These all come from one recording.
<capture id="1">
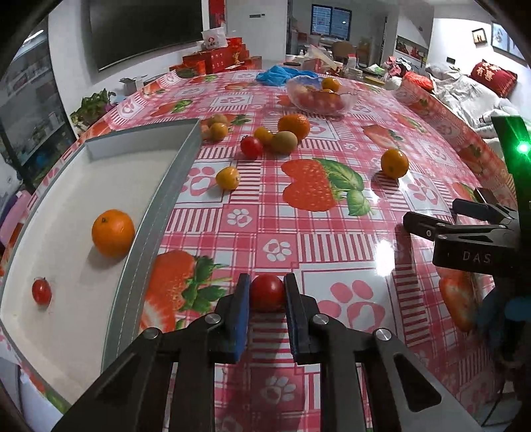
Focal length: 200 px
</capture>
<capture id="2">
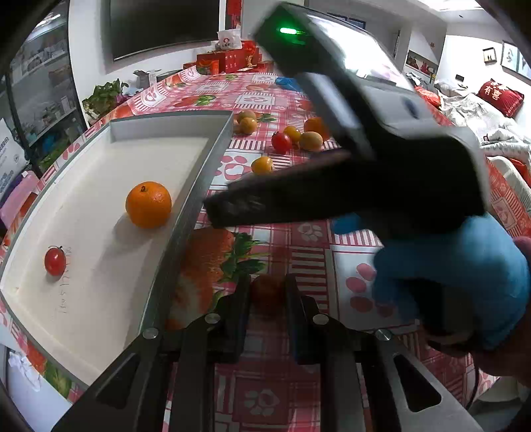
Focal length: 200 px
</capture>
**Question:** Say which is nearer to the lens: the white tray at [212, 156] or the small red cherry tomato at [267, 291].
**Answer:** the small red cherry tomato

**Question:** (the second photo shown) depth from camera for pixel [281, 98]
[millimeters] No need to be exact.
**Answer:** about 378 millimeters

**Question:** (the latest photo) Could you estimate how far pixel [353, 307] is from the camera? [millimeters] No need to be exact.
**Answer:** about 124 millimeters

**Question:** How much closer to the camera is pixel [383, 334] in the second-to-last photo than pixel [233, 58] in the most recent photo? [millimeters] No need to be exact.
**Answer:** 1665 millimeters

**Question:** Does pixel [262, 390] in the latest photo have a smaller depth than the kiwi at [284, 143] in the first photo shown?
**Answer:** yes

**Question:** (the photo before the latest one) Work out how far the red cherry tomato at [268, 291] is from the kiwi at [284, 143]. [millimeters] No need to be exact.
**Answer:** about 162 millimeters

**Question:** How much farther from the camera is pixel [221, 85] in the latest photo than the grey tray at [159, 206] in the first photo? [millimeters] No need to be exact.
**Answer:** 303 millimeters

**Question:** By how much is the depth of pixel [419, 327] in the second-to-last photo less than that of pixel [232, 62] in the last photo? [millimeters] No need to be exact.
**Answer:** 1656 millimeters

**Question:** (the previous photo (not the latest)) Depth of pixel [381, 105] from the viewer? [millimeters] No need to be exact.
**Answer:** about 387 millimeters

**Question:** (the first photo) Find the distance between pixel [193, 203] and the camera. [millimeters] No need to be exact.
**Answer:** about 173 millimeters

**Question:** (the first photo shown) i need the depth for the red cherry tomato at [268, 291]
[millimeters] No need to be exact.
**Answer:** about 109 millimeters

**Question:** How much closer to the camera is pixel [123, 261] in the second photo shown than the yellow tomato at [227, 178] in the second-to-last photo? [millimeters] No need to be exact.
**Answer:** 48 millimeters

